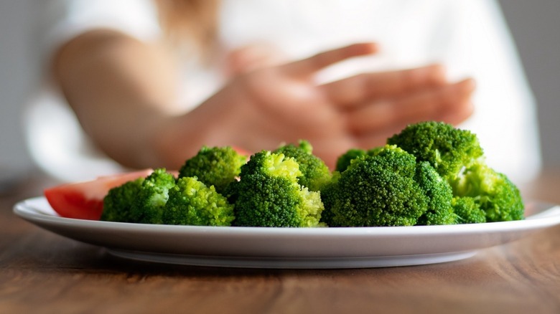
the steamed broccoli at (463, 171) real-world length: 2.6 inches.
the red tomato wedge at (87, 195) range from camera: 19.1 inches.
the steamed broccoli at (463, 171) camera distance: 18.5 inches.
